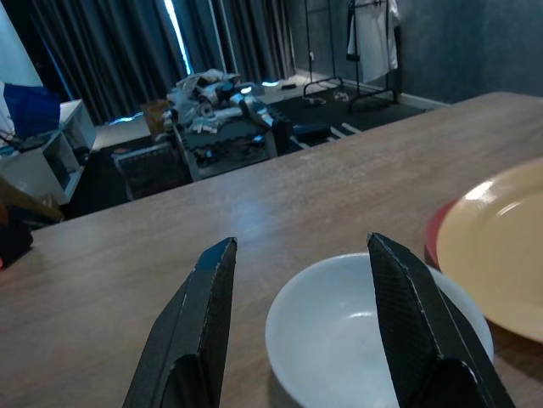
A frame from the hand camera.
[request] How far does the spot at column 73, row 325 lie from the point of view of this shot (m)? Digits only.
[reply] 0.349
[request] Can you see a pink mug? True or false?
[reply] False
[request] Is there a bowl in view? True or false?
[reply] True
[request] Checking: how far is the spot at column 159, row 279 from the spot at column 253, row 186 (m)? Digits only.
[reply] 0.222
